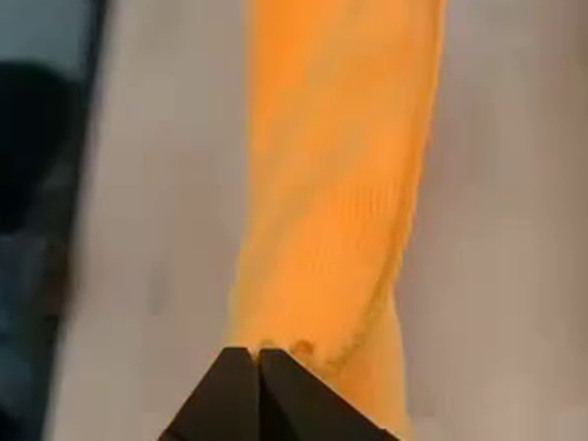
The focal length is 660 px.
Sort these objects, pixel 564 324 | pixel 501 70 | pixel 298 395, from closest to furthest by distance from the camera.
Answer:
pixel 298 395, pixel 564 324, pixel 501 70

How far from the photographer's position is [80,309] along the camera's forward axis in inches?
17.22

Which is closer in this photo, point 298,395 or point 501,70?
point 298,395

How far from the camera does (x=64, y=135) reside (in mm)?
484

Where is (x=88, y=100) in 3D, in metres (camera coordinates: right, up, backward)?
(-0.155, 0.091, -0.485)

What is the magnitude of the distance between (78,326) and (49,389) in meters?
0.05

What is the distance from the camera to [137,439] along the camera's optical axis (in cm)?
40.7

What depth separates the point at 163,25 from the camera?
1.627 feet

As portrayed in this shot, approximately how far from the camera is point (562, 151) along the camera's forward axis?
0.43m

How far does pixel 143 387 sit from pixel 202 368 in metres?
0.04

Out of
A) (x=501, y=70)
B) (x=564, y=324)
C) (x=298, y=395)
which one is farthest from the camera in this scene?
(x=501, y=70)

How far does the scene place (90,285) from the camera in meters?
0.44

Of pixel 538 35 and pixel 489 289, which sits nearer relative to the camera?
pixel 489 289

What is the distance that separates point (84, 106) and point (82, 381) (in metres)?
0.20

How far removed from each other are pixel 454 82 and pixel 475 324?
16.0 centimetres

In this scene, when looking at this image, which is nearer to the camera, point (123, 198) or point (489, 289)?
point (489, 289)

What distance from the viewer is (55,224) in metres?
0.43

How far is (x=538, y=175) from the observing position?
0.43 metres

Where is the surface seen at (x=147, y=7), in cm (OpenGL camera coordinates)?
(-11.3, 16.4, -50.2)

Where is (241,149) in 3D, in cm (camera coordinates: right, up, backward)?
(-3.8, 4.9, -45.8)

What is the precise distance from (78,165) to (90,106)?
47 mm

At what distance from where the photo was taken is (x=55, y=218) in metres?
0.43

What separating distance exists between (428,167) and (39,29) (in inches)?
49.83
